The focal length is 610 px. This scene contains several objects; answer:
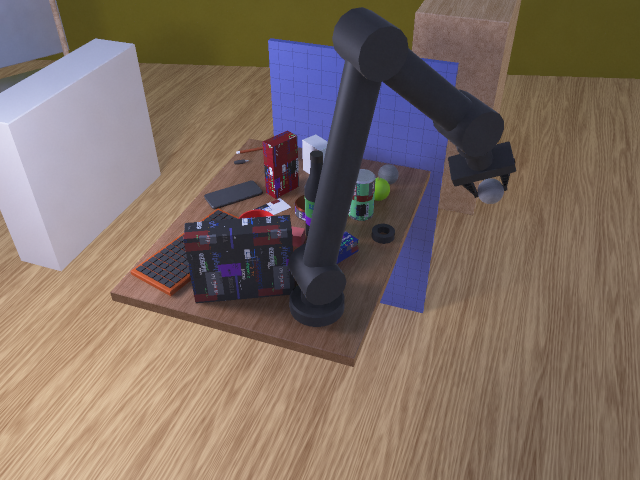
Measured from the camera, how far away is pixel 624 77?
410.0cm

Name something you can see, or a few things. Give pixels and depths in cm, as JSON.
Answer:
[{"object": "card", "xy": [274, 206], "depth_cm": 163.4}, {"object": "can", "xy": [363, 196], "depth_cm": 152.9}]

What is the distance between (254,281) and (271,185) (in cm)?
39.5

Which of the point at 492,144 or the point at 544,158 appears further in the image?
the point at 544,158

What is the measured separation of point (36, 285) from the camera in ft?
8.359

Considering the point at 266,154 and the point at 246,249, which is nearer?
the point at 246,249

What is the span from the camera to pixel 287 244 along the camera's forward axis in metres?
1.278

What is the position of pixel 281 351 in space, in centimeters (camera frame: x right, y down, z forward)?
(-14.3, 41.3, 226.1)

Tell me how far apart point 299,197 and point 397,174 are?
28.8 centimetres

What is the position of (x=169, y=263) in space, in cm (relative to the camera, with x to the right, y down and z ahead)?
(-35.2, 5.5, 143.0)

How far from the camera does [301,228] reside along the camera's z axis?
4.931 ft

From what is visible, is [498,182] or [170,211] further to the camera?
[170,211]

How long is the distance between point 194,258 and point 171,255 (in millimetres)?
205

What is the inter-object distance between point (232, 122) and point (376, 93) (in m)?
2.727

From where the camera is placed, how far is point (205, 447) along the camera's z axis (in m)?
1.952

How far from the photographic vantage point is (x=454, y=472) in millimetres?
1879

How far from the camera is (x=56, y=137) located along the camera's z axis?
2.415 meters

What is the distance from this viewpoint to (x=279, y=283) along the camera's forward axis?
1.344m
